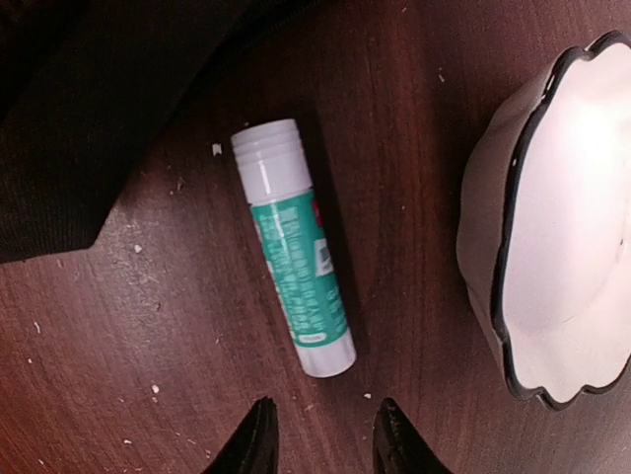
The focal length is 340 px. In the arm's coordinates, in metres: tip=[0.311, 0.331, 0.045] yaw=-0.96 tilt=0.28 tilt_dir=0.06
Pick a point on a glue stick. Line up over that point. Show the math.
Glue stick: pixel (293, 248)
Where the gripper would land: (318, 384)
Error right in the image: about -0.007 m
Error up in the image: about 0.050 m
Image right, in the arm's axes = (cos(yaw), sin(yaw)) = (cos(-0.96), sin(-0.96)) = (0.574, -0.819)
Image up, in the arm's axes = (-sin(yaw), cos(yaw)) = (0.819, 0.574)
Move = error right * image right + error up * image up = -0.007 * (0.574, -0.819) + 0.050 * (0.819, 0.574) = (0.037, 0.034) m
Target = tip + move = (0.311, 0.331) + (0.037, 0.034) = (0.348, 0.365) m
Distance to move = sqrt(0.037^2 + 0.034^2) = 0.050 m
Already lined up (within 0.02 m)? 0.050 >= 0.02, so no
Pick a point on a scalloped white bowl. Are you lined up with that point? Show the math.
Scalloped white bowl: pixel (562, 227)
Where the gripper would land: (318, 384)
Error right in the image: about 0.108 m
Error up in the image: about 0.050 m
Image right, in the arm's axes = (cos(yaw), sin(yaw)) = (cos(-0.96), sin(-0.96)) = (0.574, -0.819)
Image up, in the arm's axes = (-sin(yaw), cos(yaw)) = (0.819, 0.574)
Move = error right * image right + error up * image up = 0.108 * (0.574, -0.819) + 0.050 * (0.819, 0.574) = (0.103, -0.060) m
Target = tip + move = (0.311, 0.331) + (0.103, -0.060) = (0.414, 0.271) m
Distance to move = sqrt(0.103^2 + (-0.060)^2) = 0.119 m
Lined up (within 0.02 m)? 0.119 >= 0.02, so no
